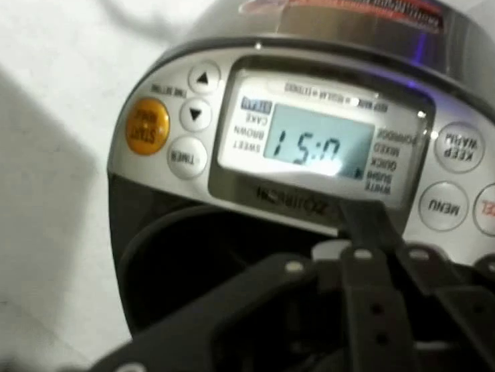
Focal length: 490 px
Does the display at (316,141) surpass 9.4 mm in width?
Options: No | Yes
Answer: Yes
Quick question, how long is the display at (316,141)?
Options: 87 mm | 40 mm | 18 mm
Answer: 40 mm
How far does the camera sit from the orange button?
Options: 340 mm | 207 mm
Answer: 207 mm
